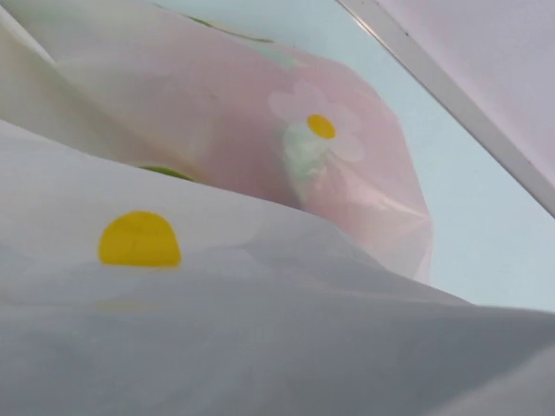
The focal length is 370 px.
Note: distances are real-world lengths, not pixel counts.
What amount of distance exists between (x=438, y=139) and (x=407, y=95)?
0.045 meters

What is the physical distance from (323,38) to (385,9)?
0.060 metres

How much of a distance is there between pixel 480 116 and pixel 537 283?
17.2cm

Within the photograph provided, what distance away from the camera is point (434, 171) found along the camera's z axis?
0.290 metres

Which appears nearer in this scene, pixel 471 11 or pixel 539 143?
pixel 471 11

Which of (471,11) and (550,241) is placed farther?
(550,241)

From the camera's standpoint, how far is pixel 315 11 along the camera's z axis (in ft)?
0.803

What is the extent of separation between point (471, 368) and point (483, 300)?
0.335 m

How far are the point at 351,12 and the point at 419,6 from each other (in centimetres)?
4.8

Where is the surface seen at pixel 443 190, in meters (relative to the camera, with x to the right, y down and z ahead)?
(0.132, -0.014, 0.295)

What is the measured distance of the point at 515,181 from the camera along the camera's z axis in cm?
33.2

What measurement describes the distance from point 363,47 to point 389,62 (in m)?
0.024

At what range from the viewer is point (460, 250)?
0.304 meters

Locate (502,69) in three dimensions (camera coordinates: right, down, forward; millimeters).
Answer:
(164, -101, 268)

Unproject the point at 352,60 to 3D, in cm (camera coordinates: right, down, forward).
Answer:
(5.2, -10.4, 25.7)

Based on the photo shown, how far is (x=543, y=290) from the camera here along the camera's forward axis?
1.157 feet

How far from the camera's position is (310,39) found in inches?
9.60

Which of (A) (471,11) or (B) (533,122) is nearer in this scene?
(A) (471,11)

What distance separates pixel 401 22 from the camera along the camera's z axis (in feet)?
0.891

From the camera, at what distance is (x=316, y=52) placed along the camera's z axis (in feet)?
0.806

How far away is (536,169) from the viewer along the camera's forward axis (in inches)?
13.46
